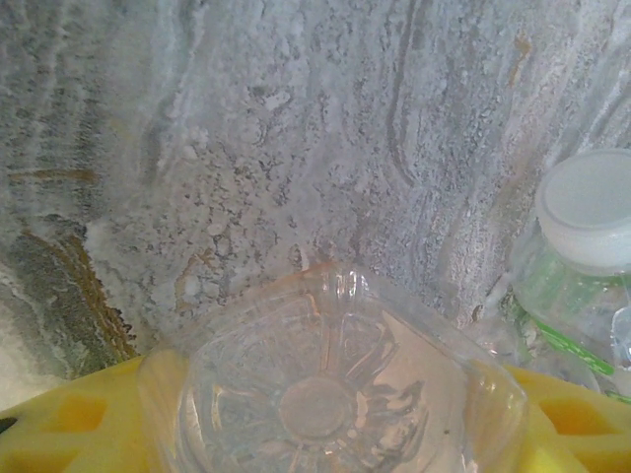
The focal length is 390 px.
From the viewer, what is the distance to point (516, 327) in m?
0.184

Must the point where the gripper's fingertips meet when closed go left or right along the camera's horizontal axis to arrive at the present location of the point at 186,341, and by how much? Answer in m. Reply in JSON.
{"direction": "left", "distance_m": 0.032}

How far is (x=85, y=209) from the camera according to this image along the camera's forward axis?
0.070m

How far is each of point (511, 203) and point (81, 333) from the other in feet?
0.452

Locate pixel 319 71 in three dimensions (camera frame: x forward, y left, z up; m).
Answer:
(0.083, 0.000, 0.036)

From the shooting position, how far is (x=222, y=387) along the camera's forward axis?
0.084 metres

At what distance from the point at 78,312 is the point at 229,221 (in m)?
0.035

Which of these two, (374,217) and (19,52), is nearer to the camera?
(19,52)

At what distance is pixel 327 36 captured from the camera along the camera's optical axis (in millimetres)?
81

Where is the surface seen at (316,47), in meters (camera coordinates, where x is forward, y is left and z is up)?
(0.081, 0.001, 0.040)

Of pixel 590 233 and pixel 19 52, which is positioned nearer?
pixel 19 52

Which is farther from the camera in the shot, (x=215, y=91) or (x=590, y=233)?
(x=590, y=233)

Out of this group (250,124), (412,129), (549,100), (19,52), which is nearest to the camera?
(19,52)

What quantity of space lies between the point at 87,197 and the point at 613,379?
0.191m

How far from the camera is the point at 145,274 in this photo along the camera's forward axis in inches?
3.19

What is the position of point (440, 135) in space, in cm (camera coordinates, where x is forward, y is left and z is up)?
(10.9, -3.4, 2.9)

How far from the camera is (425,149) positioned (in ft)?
0.355

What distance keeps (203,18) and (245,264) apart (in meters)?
0.052

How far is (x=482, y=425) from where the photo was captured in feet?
0.205

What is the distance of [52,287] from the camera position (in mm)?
73

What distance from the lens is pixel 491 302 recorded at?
0.532ft

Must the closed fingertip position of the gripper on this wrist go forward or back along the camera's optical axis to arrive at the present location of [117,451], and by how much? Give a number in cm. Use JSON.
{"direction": "back", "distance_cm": 3.8}

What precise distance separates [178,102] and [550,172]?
0.110m

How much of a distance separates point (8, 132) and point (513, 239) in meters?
0.156

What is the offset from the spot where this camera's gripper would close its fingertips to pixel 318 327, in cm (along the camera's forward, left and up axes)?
(0.2, 0.2, 1.3)

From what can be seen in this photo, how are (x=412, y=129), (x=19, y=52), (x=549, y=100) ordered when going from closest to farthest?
(x=19, y=52), (x=412, y=129), (x=549, y=100)

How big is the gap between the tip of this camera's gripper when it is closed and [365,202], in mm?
47
